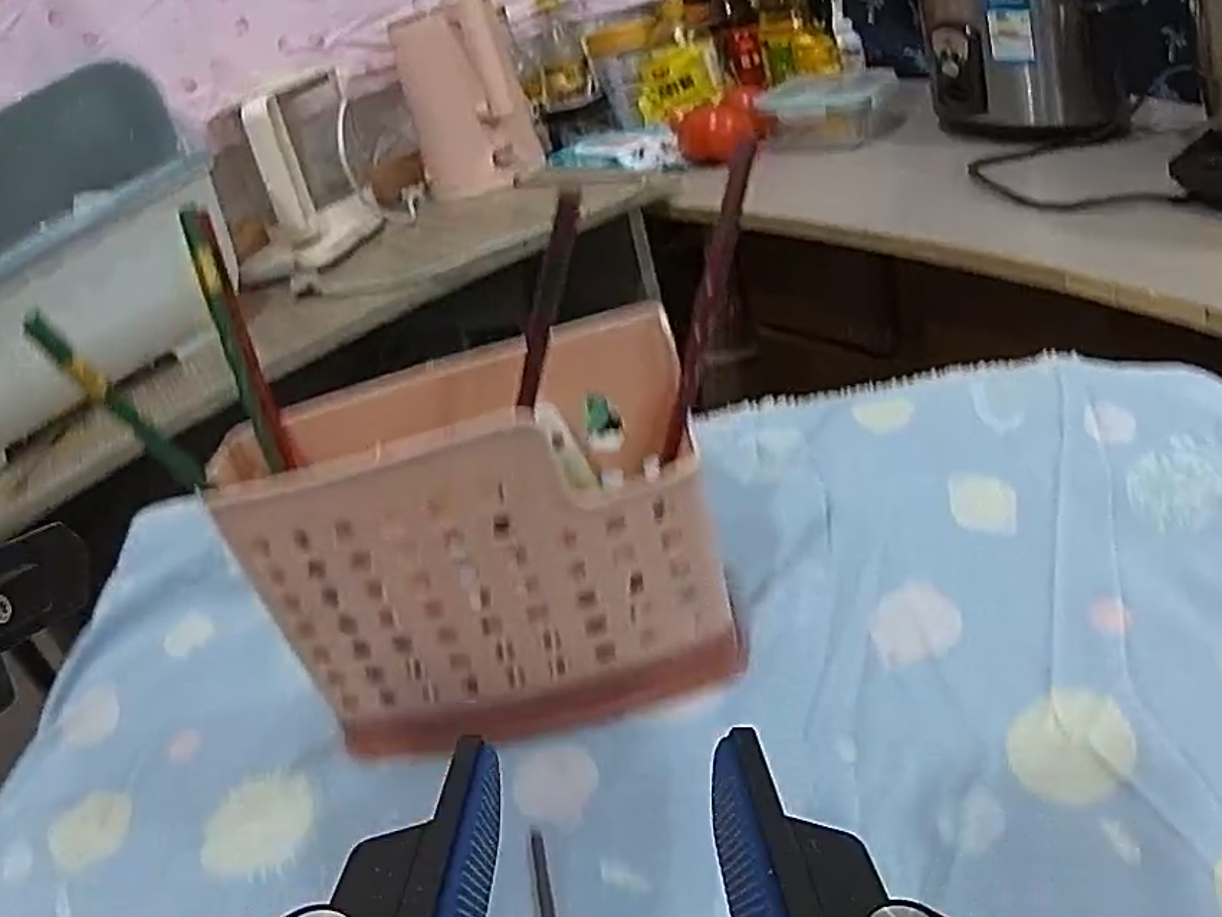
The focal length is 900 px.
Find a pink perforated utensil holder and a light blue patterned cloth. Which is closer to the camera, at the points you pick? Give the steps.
Pink perforated utensil holder: at (449, 592), depth ≈ 33.2 cm
Light blue patterned cloth: at (1119, 709), depth ≈ 29.4 cm
Compare the depths: 29.4 < 33.2
Closer to the camera: light blue patterned cloth
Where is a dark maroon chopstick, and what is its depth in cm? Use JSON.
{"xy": [568, 203], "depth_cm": 25.1}
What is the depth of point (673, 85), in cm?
103.3
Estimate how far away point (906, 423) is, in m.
0.455
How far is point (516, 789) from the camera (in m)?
0.351
